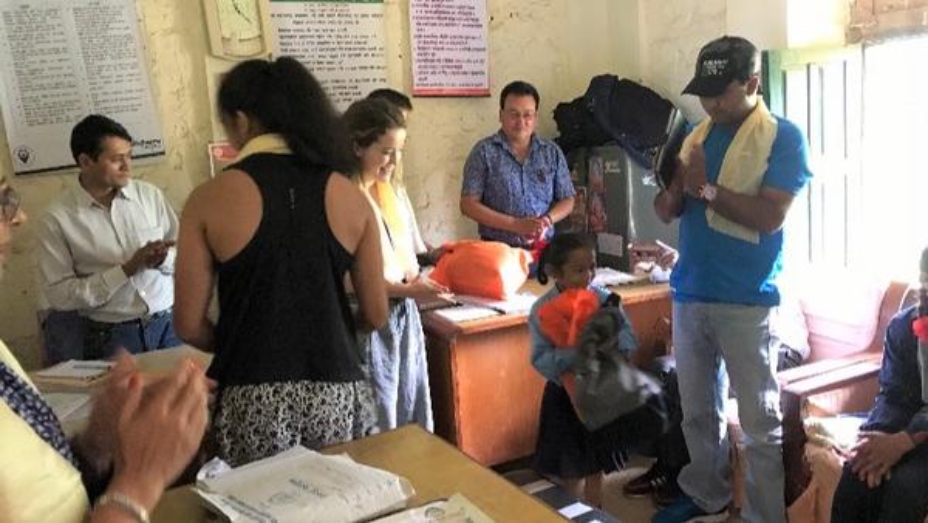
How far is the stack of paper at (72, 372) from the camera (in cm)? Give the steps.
Opposite edges: (32, 374), (108, 373)
Real span ≈ 20.6 cm
Span in the image = sqrt((108 - 32)^2 + (374 - 373)^2) = 76 px
Focal length ≈ 820 px
Distance = focal length * real span / span in the image = 820 * 20.6 / 76 = 222.3 cm
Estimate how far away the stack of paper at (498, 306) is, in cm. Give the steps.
Opposite edges: (457, 300), (537, 298)
Real span ≈ 29.9 cm
Span in the image = sqrt((537 - 457)^2 + (300 - 298)^2) = 80 px
Distance = focal length * real span / span in the image = 820 * 29.9 / 80 = 306.5 cm
